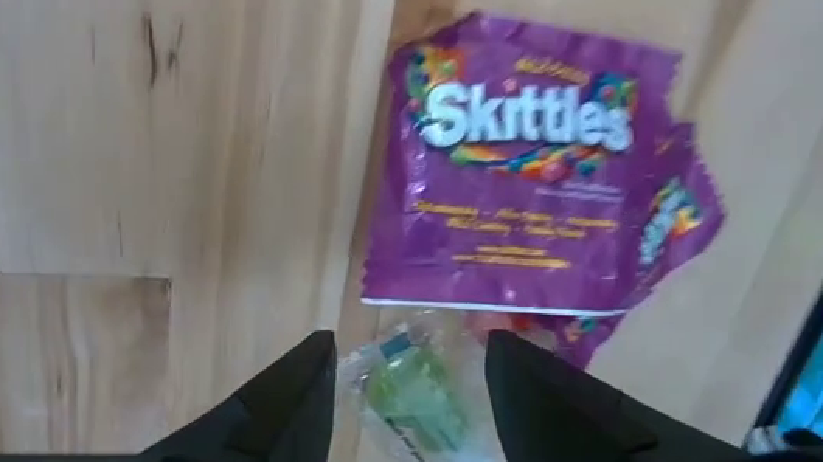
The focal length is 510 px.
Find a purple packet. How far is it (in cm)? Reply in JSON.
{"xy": [528, 117], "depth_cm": 12.6}
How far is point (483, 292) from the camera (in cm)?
13.2
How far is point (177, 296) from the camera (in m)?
0.122
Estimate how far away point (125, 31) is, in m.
0.099
